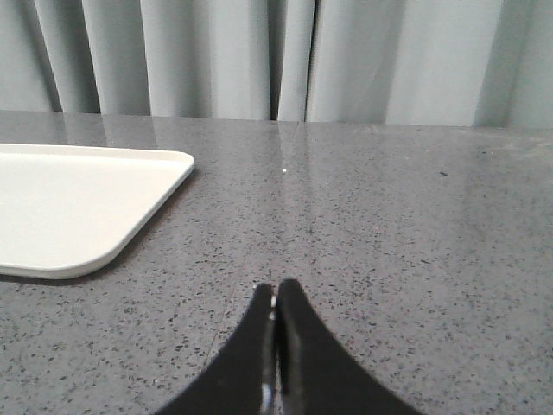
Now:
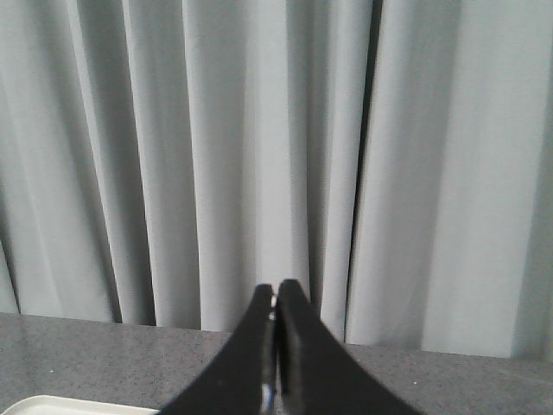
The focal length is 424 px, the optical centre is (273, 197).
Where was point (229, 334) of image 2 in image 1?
[182, 117]
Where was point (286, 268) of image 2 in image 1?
[243, 35]
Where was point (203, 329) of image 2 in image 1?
[153, 115]
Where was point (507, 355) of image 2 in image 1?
[471, 122]
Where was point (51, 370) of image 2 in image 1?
out of view
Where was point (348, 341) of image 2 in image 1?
[309, 120]
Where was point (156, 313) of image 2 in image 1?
[101, 102]
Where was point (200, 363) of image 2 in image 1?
[150, 133]
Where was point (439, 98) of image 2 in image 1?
out of view
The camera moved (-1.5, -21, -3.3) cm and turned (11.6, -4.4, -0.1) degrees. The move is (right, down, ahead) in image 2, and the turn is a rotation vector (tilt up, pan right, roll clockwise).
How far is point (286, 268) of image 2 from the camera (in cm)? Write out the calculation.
Match in image 1: (243, 35)
Lens distortion: small
Corrected for the turn = (243, 35) rotated by (-11.6, 4.4, 0.1) degrees = (277, 128)
Parallax in y = 128 − 268 = -140 px
Pixels from centre = 128 − 197 = -69 px
Depth = (focal length × move down − pixels from centre × move ahead) / parallax = (424 × (-21) − (-69) × (-3.3)) / (-140) = (-8904 − 227.7) / (-140) = -9131.7 / (-140) = 65.2 cm
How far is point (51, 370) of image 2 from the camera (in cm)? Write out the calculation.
Match in image 1: out of view, so can't triangulate
Depth ≈ 62.1 cm
